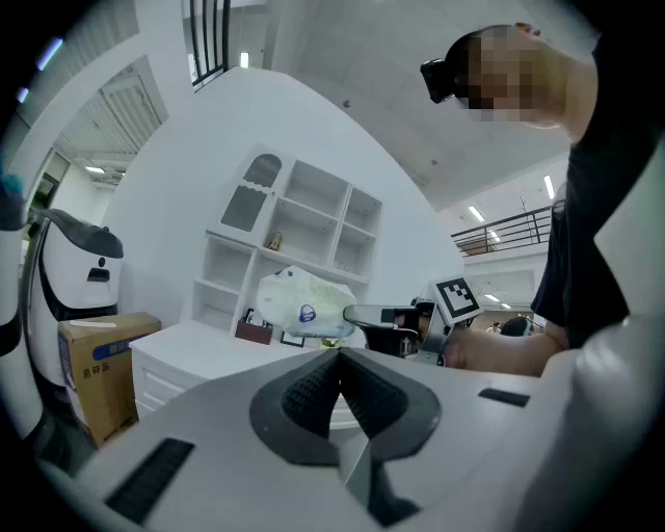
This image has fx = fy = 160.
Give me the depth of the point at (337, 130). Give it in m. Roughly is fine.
1.34 meters.
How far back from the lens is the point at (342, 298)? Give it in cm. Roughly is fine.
23 centimeters.
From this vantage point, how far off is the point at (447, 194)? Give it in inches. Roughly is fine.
173 inches.
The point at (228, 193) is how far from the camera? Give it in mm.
724 millimeters.
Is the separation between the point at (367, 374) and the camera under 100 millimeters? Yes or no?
Yes.
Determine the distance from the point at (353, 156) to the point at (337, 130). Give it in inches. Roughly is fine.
15 inches.
